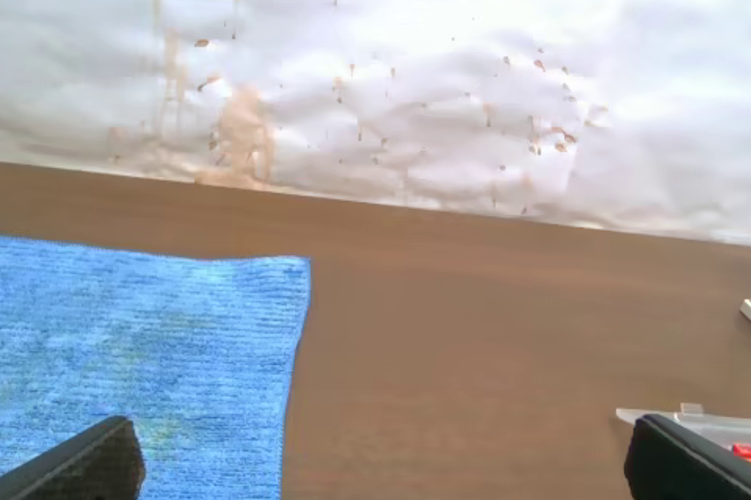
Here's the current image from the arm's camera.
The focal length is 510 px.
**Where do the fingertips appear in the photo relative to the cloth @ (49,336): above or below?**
Below

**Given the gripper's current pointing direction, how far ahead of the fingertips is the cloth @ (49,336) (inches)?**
8.0 in

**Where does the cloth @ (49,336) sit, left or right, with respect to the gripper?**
Left

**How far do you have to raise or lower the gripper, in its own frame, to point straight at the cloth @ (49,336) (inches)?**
5.1 in down

